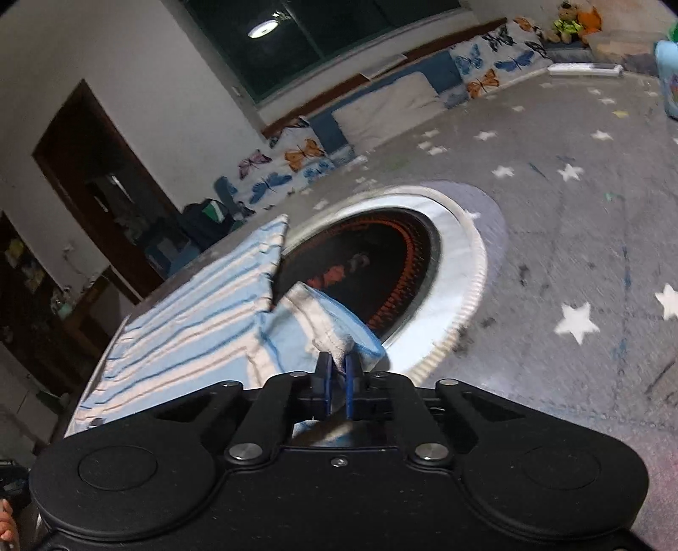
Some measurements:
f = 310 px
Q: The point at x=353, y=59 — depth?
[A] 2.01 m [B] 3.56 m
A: A
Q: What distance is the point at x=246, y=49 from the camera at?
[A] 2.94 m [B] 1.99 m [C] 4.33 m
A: B
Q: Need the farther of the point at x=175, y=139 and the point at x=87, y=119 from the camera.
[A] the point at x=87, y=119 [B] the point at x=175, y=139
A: A
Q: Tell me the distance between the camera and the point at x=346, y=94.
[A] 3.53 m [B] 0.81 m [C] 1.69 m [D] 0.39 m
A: C
